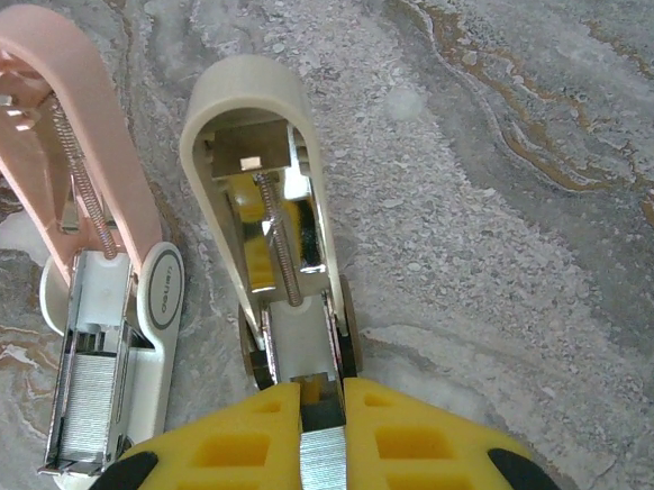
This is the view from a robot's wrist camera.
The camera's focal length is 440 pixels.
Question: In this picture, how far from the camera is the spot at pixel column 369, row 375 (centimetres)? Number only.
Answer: 12.1

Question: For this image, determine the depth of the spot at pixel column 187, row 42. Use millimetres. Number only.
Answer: 152

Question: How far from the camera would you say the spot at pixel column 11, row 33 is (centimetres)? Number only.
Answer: 7.0

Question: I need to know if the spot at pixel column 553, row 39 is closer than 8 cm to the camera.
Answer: No

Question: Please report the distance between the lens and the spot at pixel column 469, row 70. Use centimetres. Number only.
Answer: 14.5

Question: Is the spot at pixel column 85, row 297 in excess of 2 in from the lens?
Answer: Yes

